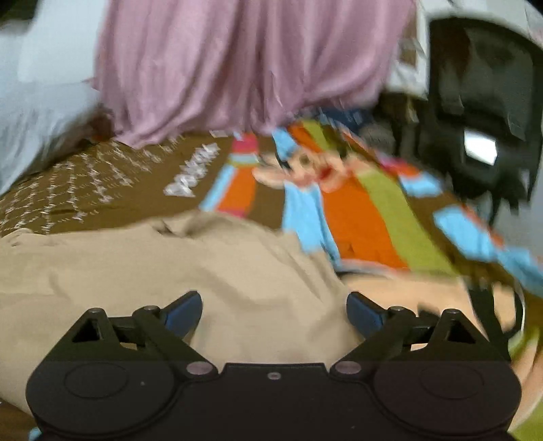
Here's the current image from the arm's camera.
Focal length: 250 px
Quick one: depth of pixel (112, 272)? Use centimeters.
21.8
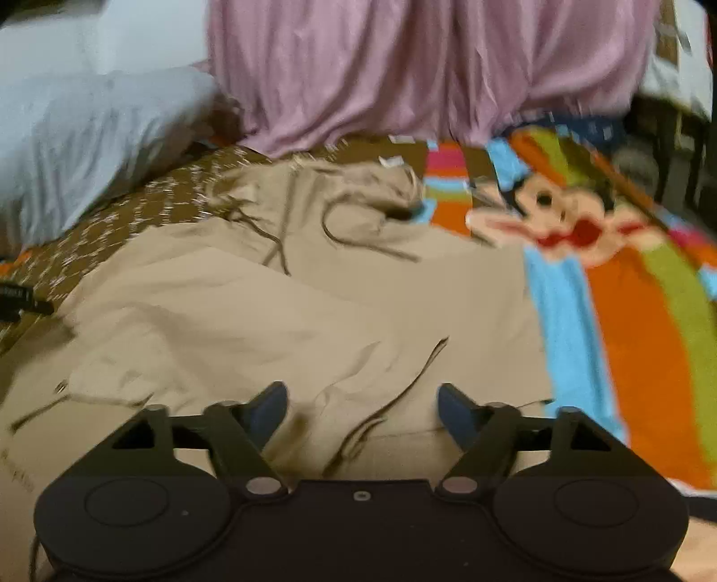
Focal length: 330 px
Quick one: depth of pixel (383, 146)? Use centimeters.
79.0
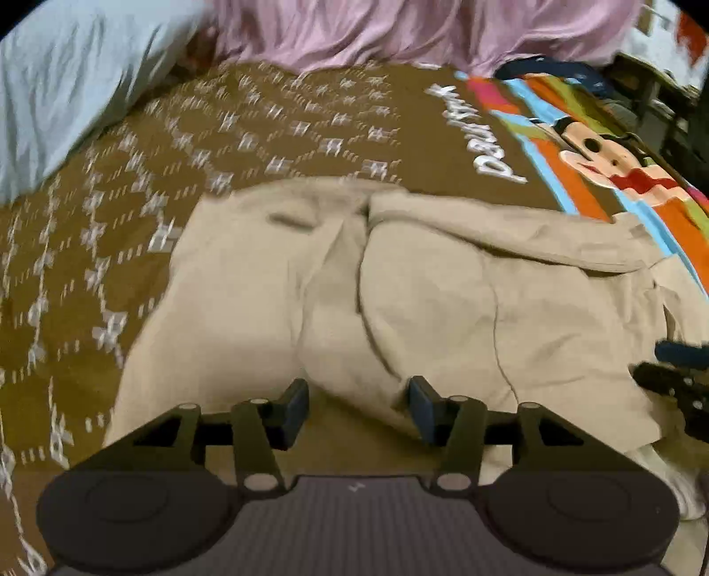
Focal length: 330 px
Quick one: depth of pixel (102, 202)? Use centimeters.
28.5
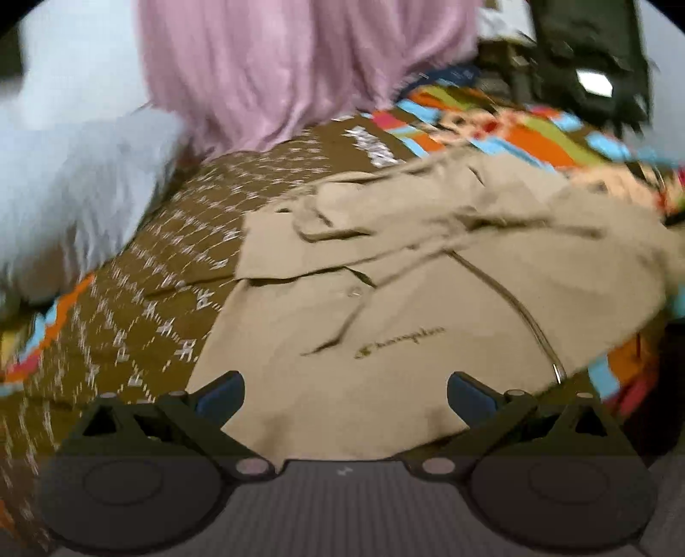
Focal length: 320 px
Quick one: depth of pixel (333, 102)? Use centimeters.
125.6
